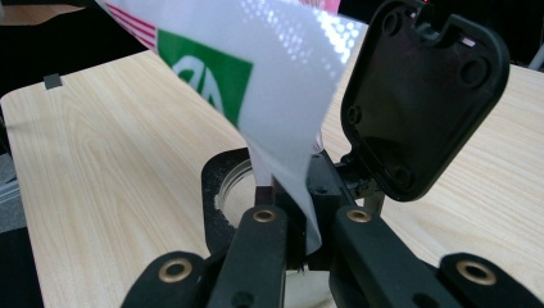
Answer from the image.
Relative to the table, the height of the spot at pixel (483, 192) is 0 millimetres.
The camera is 194 millimetres above the table.
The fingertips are 113 millimetres off the table.
